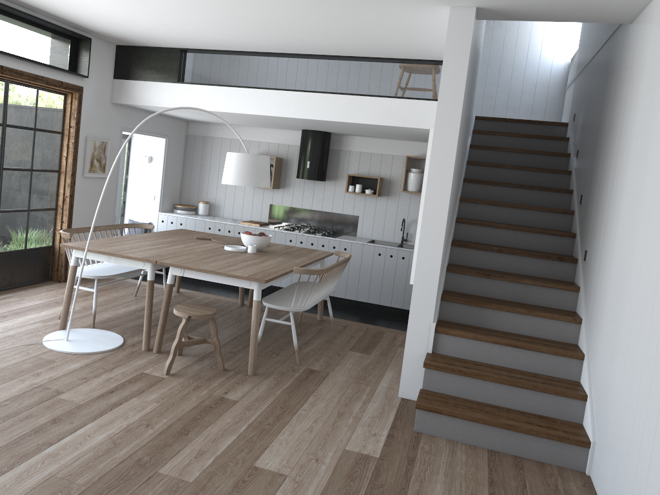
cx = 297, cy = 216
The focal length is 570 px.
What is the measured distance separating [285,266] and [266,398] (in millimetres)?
1296

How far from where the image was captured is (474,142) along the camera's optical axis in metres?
6.37

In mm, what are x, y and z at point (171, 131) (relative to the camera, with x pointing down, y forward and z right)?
(-1252, 8372, -1847)

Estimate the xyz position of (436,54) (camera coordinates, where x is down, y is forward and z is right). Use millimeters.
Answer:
(-1573, 5511, 1345)

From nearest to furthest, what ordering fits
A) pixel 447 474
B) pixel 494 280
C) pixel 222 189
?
1. pixel 447 474
2. pixel 494 280
3. pixel 222 189

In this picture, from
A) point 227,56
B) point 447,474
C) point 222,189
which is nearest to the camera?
point 447,474

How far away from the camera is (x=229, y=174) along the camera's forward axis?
509 cm

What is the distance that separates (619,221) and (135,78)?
5418 mm

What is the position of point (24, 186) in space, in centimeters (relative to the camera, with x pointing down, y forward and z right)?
(-32, 601, -288)

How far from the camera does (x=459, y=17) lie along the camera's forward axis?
3.99 meters

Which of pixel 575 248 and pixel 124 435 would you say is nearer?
pixel 124 435

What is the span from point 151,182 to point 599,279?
20.5ft

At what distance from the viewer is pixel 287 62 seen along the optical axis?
6323 millimetres

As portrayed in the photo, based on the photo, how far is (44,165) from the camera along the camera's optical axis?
6.25 m

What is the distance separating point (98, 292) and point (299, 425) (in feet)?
11.7

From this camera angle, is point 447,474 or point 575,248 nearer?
point 447,474

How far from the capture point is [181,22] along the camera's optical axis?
539cm

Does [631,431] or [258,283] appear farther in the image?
[258,283]

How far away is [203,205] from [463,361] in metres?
5.33

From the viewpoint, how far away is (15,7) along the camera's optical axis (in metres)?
5.42

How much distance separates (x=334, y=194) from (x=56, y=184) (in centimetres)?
365

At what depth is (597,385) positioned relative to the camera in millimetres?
3478

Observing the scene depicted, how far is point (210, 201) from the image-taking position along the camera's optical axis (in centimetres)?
870
